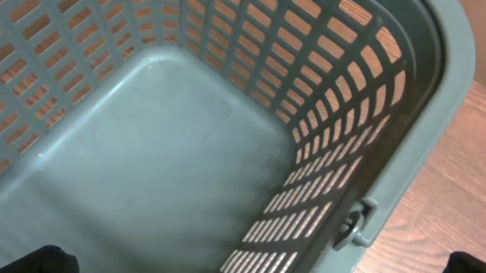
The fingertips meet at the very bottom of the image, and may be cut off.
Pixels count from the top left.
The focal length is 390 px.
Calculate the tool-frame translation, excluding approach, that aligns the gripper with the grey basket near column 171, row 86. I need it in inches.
4.0 inches left / 3.2 inches down

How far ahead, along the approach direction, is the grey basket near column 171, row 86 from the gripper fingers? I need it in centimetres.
approximately 37.0 centimetres

